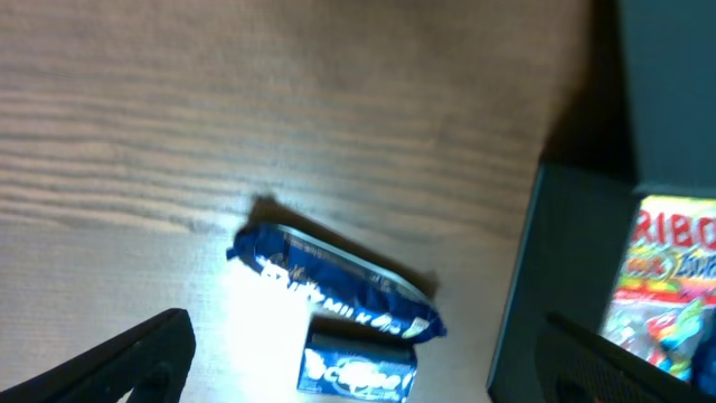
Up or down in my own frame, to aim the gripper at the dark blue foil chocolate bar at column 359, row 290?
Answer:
down
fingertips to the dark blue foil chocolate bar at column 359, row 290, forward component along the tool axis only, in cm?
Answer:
10.8
